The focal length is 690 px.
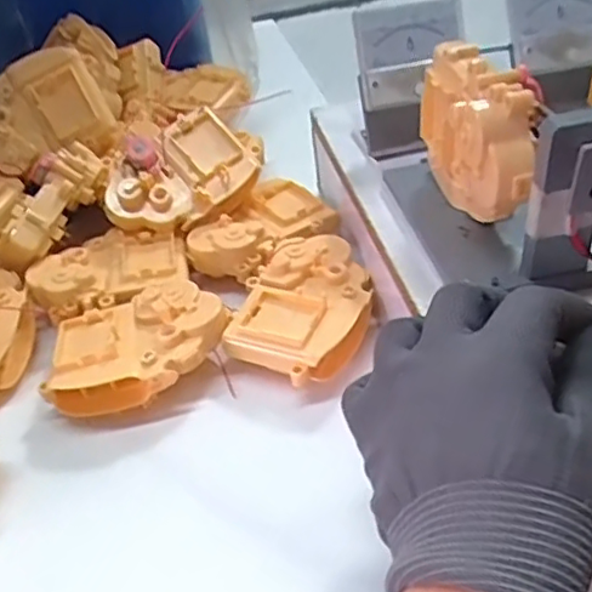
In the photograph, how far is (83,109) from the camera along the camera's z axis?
1.635 feet

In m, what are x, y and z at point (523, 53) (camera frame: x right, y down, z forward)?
(0.144, -0.154, 0.444)

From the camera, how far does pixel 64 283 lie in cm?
42.1

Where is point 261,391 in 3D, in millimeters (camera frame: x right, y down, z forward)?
(-19, 53, 387)

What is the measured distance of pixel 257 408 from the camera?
378 millimetres

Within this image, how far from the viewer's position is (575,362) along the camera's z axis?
25.5 cm

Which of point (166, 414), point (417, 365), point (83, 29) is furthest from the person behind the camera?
point (83, 29)

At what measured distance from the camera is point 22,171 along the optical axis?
50.0 centimetres

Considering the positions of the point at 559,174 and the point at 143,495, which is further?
the point at 143,495

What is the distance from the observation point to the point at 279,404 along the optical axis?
1.237 feet

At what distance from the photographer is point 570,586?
0.201 meters

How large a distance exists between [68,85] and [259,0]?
621mm

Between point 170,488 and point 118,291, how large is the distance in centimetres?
13.3

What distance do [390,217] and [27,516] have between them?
0.799ft

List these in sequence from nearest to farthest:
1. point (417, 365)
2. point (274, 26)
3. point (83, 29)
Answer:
point (417, 365) < point (83, 29) < point (274, 26)

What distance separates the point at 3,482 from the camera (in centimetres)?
35.6

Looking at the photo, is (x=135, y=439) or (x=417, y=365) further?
(x=135, y=439)

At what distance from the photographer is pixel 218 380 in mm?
397

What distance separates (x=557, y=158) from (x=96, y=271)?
11.15 inches

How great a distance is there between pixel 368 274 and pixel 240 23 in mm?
302

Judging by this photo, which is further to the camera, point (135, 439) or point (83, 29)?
point (83, 29)

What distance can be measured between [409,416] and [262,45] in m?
0.768

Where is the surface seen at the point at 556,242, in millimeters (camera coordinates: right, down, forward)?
(114, -24, 304)
